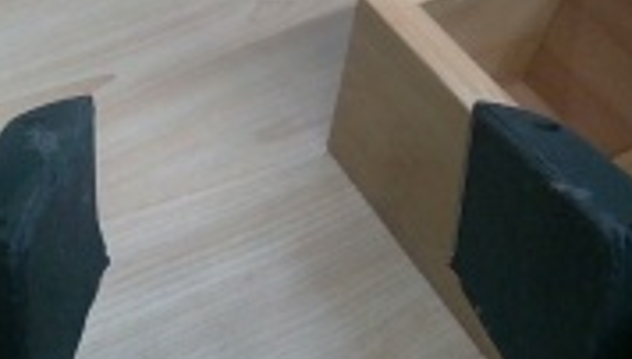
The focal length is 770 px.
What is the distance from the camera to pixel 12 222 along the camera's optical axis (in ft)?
0.242

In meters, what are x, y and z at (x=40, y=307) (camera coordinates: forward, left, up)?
(0.078, 0.029, -0.013)

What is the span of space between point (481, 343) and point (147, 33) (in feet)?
0.561

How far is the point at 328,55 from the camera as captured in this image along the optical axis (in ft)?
1.014

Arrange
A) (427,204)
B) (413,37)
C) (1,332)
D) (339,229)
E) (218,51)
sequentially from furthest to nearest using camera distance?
(218,51), (339,229), (427,204), (413,37), (1,332)

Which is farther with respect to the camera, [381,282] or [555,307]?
[381,282]

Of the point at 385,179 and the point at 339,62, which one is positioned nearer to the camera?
the point at 385,179

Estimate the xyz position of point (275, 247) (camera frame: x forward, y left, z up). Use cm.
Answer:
(25.6, 1.4, -2.2)

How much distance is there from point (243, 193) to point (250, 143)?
0.073 ft

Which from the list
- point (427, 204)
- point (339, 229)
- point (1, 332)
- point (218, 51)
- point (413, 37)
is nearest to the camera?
point (1, 332)

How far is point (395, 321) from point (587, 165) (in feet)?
0.531

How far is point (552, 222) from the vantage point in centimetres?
8.8

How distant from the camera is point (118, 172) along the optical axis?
265 mm

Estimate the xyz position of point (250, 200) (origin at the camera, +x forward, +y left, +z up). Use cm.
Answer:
(26.6, 2.3, -0.7)

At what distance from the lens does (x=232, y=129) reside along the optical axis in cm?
28.2

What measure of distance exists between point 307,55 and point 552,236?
0.750 ft

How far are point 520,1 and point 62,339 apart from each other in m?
0.204

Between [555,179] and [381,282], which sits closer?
[555,179]

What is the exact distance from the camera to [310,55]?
0.308 meters

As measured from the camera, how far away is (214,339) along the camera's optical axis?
23.5 cm

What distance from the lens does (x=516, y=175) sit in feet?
0.310

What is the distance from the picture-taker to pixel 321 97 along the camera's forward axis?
296 mm

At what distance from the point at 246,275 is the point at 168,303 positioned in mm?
27
